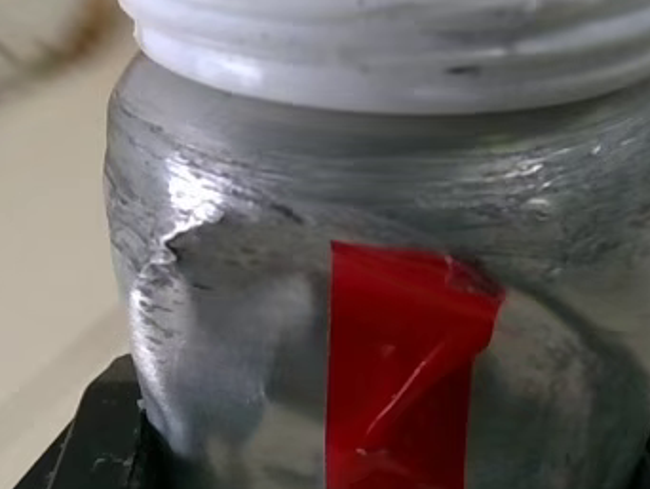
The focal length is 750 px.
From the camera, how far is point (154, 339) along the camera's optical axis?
6.2cm

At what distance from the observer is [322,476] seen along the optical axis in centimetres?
5.9

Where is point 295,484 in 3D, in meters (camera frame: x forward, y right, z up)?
(0.060, -0.002, -0.020)

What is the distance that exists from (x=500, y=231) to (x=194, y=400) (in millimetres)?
28

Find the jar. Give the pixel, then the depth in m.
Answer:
(396, 379), 0.056 m

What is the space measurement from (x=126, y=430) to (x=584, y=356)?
41 millimetres

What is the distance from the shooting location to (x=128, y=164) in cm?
6.3

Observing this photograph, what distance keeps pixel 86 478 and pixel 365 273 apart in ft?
0.101

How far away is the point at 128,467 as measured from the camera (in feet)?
0.210

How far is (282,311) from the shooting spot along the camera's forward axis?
0.057 m

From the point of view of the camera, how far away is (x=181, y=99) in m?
0.059

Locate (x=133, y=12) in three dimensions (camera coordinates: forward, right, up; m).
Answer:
(0.063, -0.016, 0.019)

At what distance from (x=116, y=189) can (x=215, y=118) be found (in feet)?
0.042

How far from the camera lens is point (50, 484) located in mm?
63

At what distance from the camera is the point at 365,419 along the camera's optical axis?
0.188 ft
